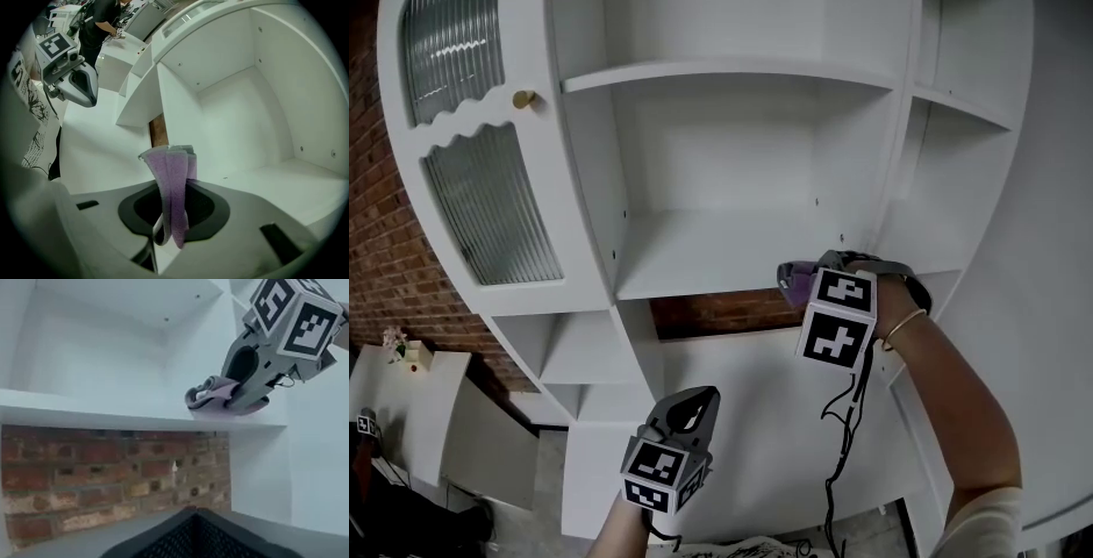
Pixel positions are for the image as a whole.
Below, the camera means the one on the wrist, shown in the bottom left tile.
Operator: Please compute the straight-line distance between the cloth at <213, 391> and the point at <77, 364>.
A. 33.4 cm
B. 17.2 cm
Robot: A
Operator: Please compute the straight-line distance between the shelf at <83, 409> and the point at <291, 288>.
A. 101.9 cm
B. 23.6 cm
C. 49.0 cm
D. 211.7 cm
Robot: B
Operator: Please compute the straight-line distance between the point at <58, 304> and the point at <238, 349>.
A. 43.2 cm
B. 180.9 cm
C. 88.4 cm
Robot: A
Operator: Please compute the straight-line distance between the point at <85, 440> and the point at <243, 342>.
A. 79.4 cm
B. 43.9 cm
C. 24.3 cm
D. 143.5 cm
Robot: B
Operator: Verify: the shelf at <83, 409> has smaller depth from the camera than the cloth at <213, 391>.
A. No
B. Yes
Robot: B
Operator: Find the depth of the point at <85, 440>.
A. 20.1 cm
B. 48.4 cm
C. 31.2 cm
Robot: B
